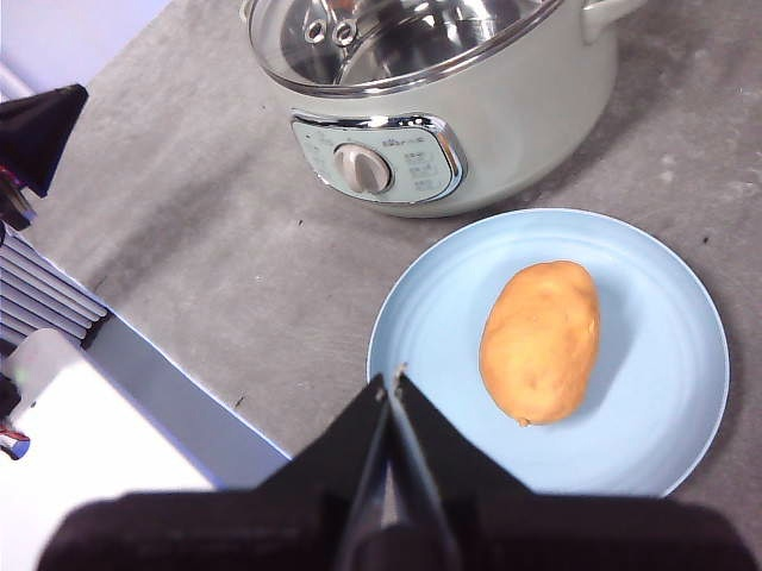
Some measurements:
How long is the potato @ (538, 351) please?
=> 0.087 m.
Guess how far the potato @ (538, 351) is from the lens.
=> 0.276 m.
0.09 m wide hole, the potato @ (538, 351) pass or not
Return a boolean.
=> True
